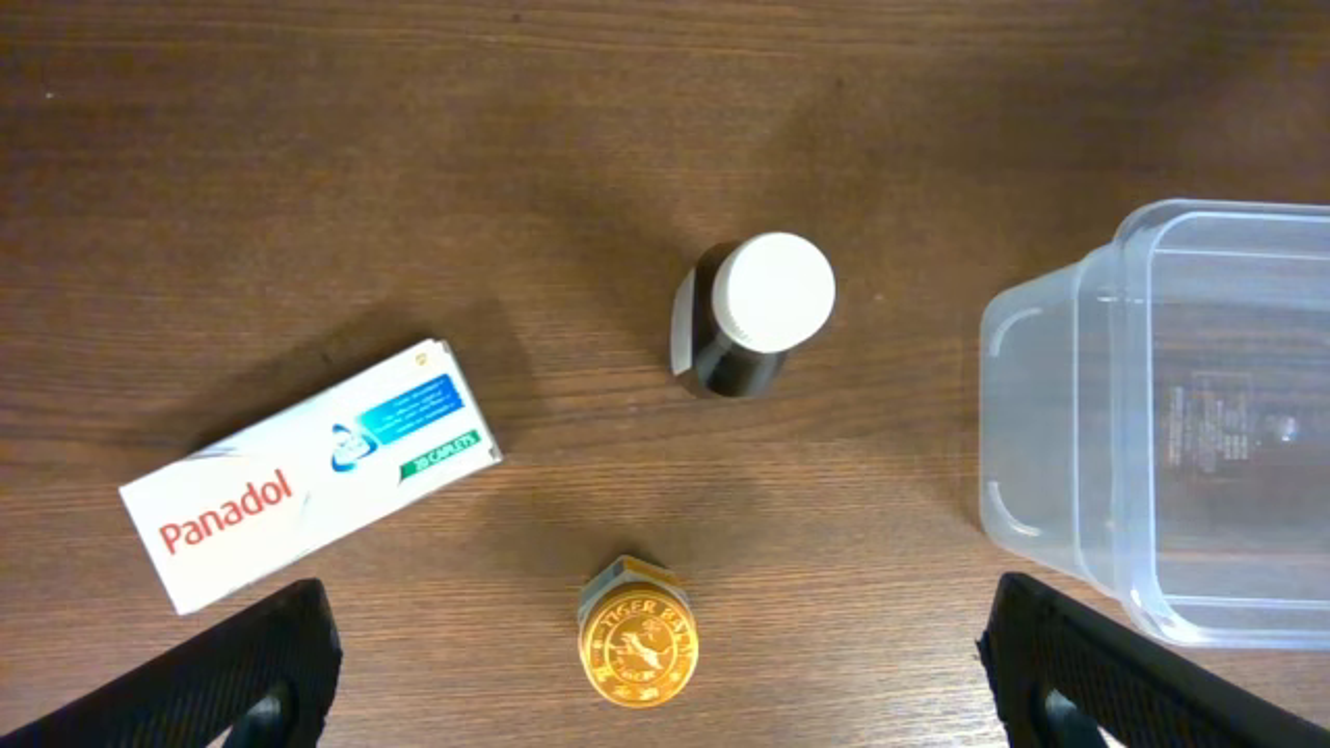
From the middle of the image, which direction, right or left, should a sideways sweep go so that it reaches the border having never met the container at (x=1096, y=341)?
left

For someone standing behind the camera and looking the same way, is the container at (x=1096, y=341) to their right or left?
right

